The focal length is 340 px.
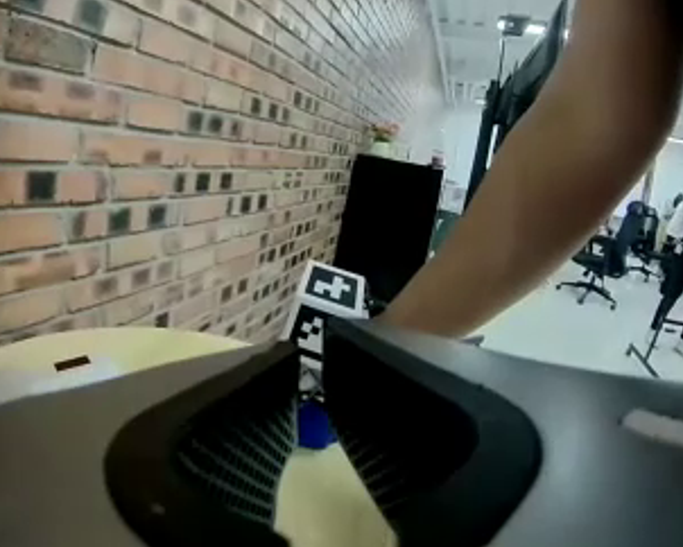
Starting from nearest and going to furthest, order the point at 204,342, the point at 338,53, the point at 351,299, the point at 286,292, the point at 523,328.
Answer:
the point at 351,299, the point at 204,342, the point at 338,53, the point at 286,292, the point at 523,328

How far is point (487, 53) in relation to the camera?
326.9cm

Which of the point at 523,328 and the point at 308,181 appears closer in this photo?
the point at 308,181

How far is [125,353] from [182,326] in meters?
0.307

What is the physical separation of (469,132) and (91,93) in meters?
4.047

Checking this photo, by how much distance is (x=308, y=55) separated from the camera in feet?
2.782

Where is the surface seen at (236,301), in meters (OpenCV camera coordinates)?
(-0.292, 0.088, 0.966)

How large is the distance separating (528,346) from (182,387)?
2903 millimetres

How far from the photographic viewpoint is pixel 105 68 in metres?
0.352

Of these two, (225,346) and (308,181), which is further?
(308,181)

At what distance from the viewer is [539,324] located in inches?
112.07

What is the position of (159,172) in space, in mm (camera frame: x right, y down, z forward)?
(-322, -162, 533)

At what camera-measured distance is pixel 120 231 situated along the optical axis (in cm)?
50.7

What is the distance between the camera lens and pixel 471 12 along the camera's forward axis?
292.2 centimetres

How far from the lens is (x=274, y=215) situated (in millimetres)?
1002

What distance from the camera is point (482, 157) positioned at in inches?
59.23

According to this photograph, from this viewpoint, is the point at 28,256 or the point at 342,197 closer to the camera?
the point at 28,256

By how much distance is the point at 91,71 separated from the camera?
0.335 metres

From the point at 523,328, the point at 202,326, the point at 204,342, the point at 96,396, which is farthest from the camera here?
the point at 523,328

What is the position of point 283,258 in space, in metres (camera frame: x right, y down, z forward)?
(-0.195, -0.046, 1.170)

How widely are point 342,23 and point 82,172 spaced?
39.78 inches

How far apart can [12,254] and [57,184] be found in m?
0.114

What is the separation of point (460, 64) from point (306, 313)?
4.194 metres
